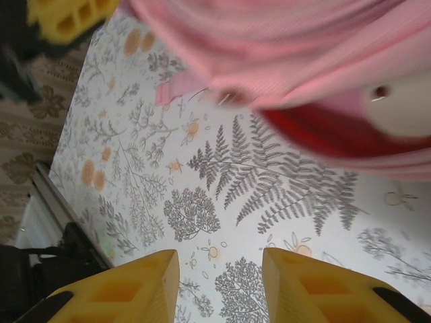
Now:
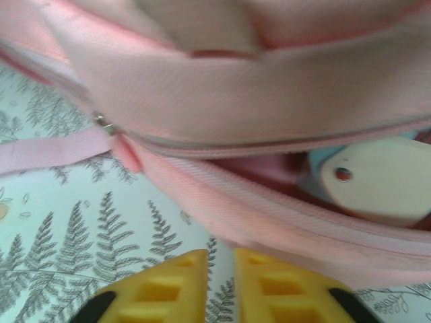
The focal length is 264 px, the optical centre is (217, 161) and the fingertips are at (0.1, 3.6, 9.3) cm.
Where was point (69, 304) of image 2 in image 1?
[242, 181]
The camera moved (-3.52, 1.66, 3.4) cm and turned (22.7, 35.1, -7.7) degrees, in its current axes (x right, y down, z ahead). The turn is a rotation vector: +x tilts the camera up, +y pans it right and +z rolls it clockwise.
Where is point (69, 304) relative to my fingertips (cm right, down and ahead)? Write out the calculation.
Match in image 1: (242, 181)
Lens distortion: small, but the parallax is too slight for a reliable depth
Estimated depth ≈ 13.7 cm
Right of the camera ≈ -7.8 cm
Down from the camera ≈ 7.6 cm
From the fingertips = (right, down, depth) - fingertips = (-7.8, 7.6, 13.7) - (0.1, 3.6, 9.3) = (-7.9, 4.0, 4.4) cm
If I closed now, would that point be between the fingertips? no
